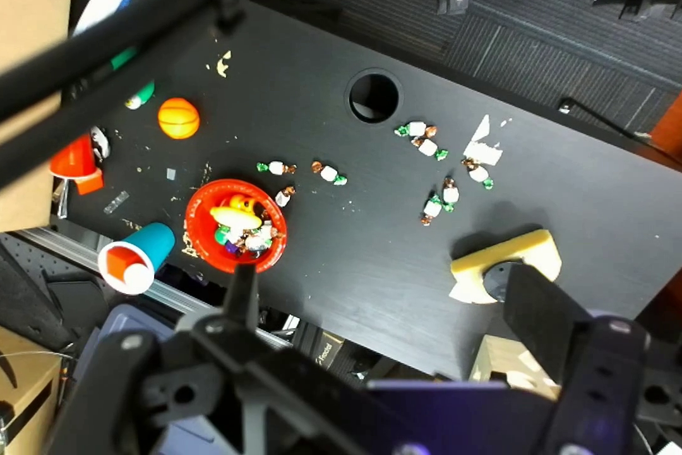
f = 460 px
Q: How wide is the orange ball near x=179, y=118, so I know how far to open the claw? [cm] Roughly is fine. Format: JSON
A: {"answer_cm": 7}
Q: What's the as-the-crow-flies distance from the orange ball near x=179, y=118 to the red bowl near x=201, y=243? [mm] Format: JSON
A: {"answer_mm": 211}
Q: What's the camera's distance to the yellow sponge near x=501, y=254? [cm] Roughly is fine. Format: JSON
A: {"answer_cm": 71}
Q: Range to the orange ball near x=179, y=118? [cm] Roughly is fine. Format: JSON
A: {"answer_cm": 72}
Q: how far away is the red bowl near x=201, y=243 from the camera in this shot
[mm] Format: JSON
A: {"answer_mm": 794}
